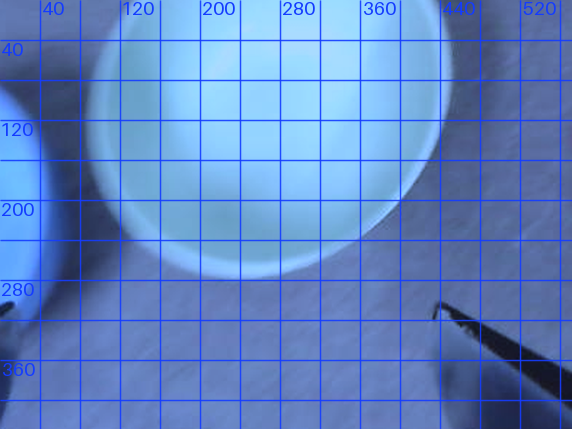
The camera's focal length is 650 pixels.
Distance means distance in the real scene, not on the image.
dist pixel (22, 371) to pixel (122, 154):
124 millimeters.
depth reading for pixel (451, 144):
278 millimeters.
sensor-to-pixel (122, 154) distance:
263 millimeters.
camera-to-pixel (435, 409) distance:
262 millimeters.
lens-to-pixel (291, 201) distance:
282 millimeters.
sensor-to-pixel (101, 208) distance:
314 millimeters.
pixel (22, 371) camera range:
307 millimeters.
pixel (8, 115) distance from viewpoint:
270 millimeters.
